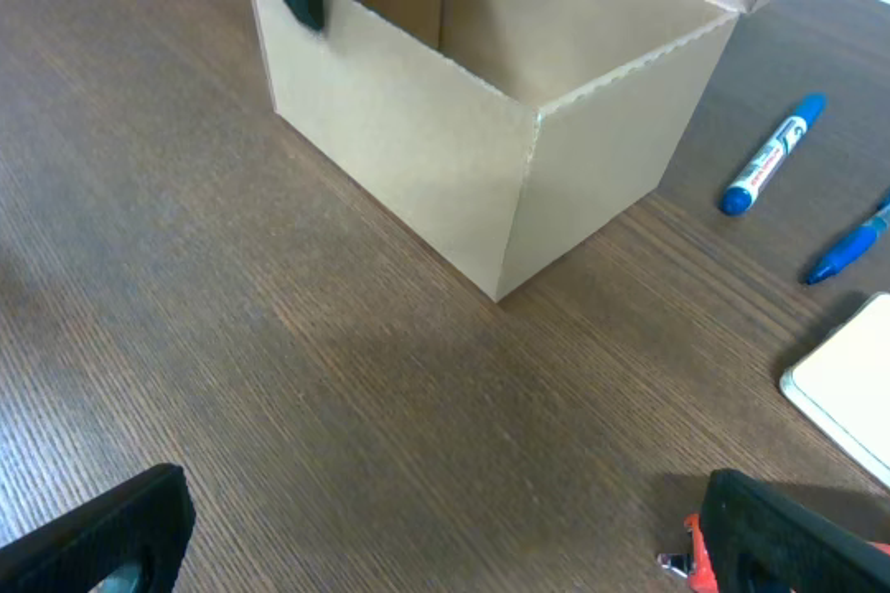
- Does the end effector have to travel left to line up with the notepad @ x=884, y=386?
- No
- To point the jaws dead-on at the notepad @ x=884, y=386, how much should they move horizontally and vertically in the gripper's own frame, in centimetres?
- 18.3 centimetres right; 5.6 centimetres down
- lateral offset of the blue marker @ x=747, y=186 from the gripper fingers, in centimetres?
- 16.2 centimetres right
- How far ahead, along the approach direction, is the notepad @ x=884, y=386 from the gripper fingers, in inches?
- 4.6 inches
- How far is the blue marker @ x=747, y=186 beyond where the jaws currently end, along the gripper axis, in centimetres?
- 21.9 centimetres
